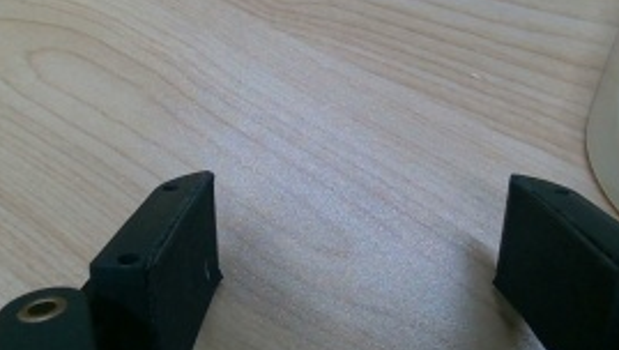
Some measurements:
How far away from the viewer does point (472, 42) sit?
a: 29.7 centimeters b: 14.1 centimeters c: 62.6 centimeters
b
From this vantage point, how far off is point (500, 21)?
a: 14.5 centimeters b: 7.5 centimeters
a
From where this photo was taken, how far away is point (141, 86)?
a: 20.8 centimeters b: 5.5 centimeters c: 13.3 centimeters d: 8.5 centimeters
c
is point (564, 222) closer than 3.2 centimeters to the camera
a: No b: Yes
a
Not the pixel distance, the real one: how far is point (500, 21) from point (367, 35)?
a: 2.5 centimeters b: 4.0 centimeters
b
